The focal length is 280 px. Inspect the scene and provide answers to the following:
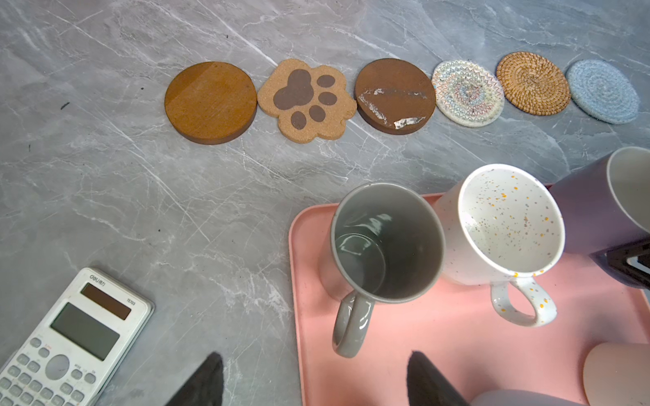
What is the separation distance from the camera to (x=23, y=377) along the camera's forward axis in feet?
0.720

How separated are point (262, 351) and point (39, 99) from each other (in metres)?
0.385

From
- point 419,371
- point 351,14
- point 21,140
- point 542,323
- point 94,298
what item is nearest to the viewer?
point 419,371

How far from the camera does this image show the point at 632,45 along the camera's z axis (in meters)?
0.473

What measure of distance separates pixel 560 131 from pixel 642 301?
212 millimetres

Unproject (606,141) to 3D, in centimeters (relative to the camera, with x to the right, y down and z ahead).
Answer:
(39.0, -7.9, 39.8)

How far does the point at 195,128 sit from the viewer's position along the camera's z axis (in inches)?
12.70

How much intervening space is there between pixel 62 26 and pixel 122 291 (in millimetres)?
359

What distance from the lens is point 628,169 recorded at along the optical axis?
28.4cm

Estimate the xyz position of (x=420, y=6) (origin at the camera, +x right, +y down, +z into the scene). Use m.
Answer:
(0.151, -0.291, 0.452)

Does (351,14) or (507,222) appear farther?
(351,14)

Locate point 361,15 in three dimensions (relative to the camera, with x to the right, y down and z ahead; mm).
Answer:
(54, -267, 431)

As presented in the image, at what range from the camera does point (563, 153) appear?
15.08 inches

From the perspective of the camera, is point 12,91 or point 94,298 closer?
point 94,298

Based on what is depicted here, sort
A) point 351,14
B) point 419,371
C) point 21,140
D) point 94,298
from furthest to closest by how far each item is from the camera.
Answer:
1. point 351,14
2. point 21,140
3. point 94,298
4. point 419,371

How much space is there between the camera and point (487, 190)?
27.4 centimetres

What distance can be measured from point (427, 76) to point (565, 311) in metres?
0.317

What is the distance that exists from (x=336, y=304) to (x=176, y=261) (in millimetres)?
171

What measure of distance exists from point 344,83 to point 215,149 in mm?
186

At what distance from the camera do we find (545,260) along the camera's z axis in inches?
8.86

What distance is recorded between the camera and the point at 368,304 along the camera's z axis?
0.596 ft

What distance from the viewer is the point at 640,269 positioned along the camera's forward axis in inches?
10.05

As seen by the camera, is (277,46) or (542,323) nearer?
(542,323)
